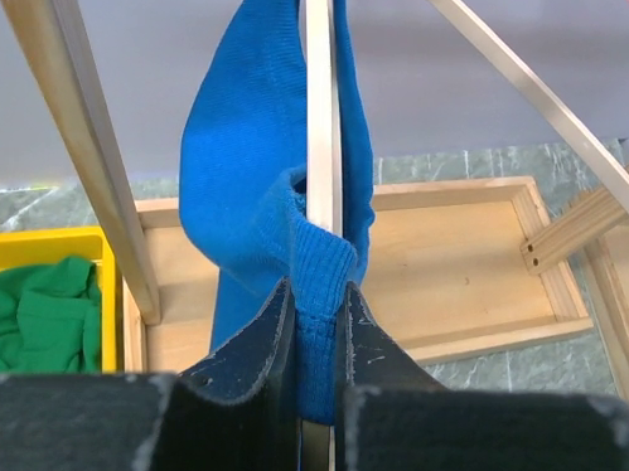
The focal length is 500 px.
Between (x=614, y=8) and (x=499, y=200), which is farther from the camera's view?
(x=499, y=200)

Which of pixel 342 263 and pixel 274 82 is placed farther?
pixel 274 82

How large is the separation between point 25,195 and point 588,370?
76.8 centimetres

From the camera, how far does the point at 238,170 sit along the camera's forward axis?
206 millimetres

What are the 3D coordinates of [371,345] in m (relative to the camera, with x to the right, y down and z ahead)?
(0.011, 0.021, 0.092)

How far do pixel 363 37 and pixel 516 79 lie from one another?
0.238m

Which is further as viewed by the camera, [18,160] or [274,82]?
[18,160]

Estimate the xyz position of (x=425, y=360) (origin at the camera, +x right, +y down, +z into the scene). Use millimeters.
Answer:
(132, 148, 577)

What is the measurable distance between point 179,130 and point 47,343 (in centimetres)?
27.6

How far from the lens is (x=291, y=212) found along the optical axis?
0.137 meters

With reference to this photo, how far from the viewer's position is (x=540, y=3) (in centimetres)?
54.3

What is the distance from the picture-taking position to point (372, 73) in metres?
0.592

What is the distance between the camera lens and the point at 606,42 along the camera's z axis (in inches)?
24.68

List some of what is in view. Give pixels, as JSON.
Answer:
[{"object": "hanger", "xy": [318, 77]}]

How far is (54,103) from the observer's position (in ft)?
0.739

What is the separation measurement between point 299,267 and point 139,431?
0.092 m

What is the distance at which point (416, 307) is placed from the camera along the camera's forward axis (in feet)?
2.109

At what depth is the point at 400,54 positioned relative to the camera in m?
0.573
